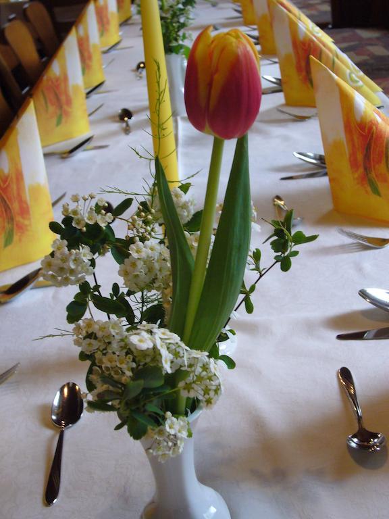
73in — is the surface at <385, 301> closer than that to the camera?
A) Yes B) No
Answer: A
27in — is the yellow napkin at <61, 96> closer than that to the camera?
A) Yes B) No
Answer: B
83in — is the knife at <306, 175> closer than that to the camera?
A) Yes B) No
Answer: A
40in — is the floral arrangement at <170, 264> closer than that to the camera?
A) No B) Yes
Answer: B
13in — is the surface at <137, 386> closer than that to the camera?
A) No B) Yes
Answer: A
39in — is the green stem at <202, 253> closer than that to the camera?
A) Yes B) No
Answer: A
